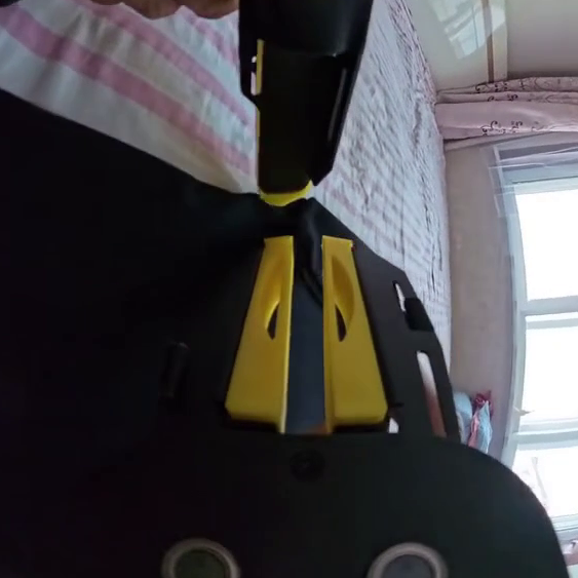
Assess if the surface at 501,289 is at a larger distance from the camera than the surface at 438,237. Yes or no?

yes

depth from camera for the surface at 429,61
Report lengths in metres.

1.47

For this image, is the surface at 379,233 less than 0.23 m away from the camera? Yes or no?

no

is the camera less than 1 m away from the surface at 369,94
Yes or no?

yes

Where along the depth axis is the surface at 505,90, counting from the camera (metres)?

1.48

The surface at 530,428 — depth (metres)?

1.72

